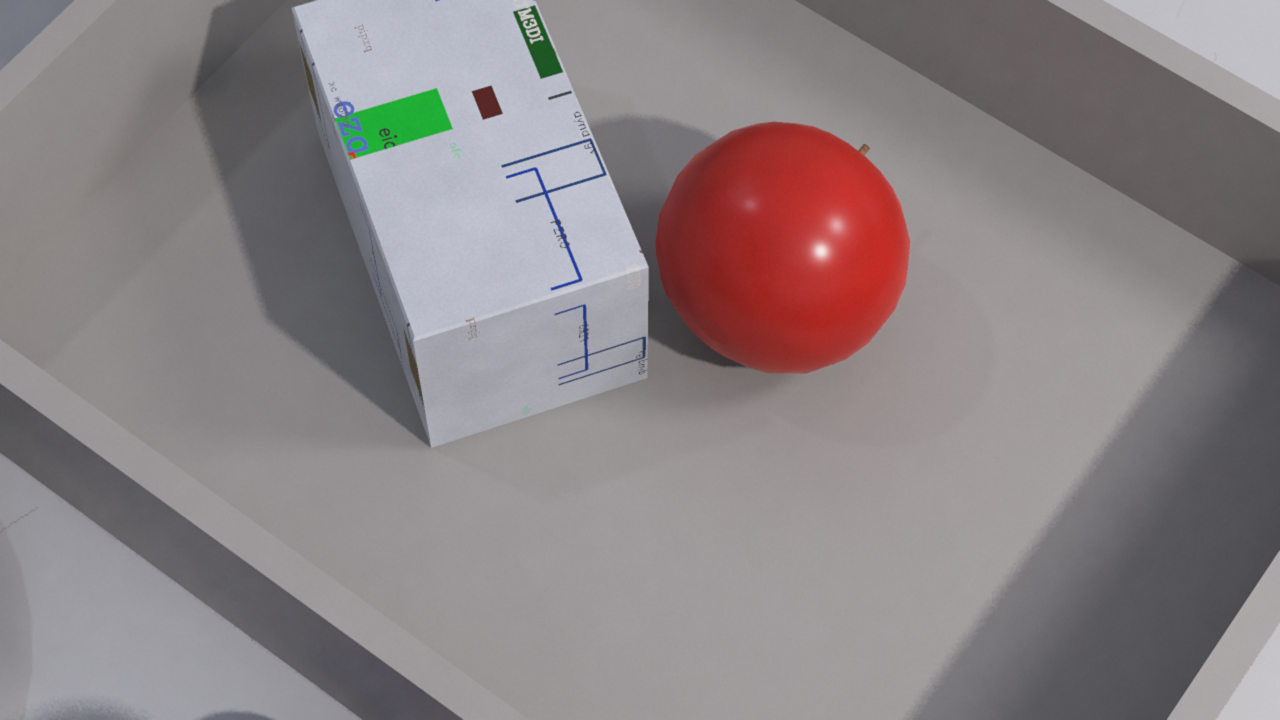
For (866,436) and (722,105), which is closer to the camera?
(866,436)

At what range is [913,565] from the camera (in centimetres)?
72.3

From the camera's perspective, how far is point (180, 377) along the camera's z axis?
75.3 cm

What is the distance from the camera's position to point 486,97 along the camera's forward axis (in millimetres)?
717

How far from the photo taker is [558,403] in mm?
745

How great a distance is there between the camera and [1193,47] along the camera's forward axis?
81.7 centimetres

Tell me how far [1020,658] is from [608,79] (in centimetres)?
24.3

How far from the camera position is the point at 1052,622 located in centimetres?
71.4

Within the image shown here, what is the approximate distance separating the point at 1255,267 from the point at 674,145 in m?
0.194

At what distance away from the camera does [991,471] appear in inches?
29.05

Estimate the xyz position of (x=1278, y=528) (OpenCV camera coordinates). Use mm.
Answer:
(196, 52, 729)

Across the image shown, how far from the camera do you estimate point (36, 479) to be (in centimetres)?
73.9

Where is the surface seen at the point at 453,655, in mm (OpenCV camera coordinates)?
(-56, 88, 709)

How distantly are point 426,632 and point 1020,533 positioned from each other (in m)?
0.184

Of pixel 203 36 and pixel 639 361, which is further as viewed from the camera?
pixel 203 36

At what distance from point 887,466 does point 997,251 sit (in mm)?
87

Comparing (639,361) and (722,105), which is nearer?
(639,361)
